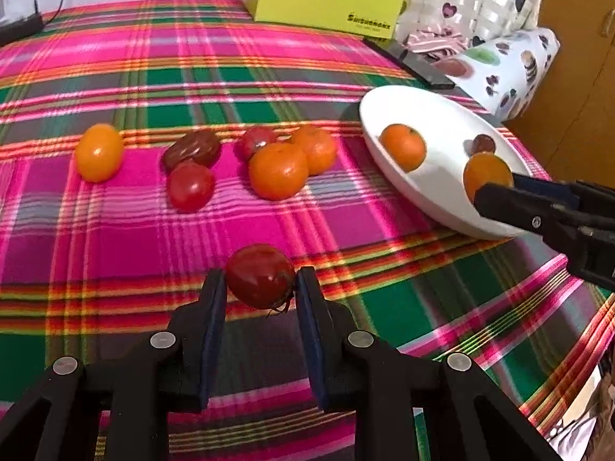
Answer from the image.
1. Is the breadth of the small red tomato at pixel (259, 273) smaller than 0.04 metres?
yep
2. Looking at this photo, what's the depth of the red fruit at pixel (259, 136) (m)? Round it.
The depth is 0.22 metres.
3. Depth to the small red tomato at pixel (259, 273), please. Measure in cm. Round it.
11 centimetres from the camera.
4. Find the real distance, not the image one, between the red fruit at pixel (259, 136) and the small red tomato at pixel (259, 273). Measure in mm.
It's about 128 millimetres.
